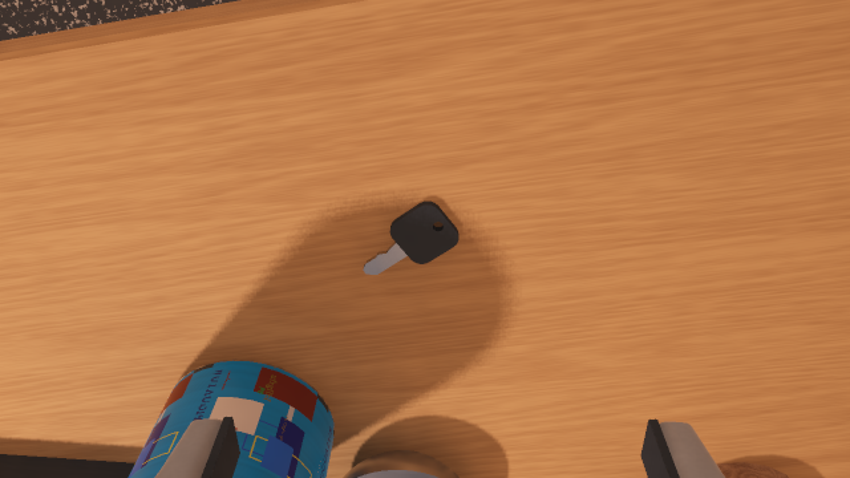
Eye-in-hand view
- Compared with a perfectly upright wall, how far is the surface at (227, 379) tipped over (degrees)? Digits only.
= 0
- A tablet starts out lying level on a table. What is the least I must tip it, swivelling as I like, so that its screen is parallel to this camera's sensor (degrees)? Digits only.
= 31
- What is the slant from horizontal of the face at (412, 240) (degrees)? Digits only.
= 0
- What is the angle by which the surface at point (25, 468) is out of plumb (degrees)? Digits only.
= 0
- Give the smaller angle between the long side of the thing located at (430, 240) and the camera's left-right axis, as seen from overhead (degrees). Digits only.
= 37
